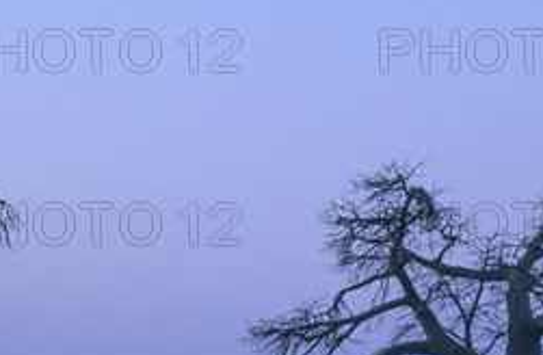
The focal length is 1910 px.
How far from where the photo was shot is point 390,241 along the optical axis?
2908 cm

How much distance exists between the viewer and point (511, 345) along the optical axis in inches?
1156

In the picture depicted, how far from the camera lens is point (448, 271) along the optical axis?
29334 millimetres

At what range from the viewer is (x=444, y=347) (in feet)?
95.9

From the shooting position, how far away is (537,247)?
29.5m

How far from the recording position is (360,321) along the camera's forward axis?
2959 centimetres

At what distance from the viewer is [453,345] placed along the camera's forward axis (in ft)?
96.2
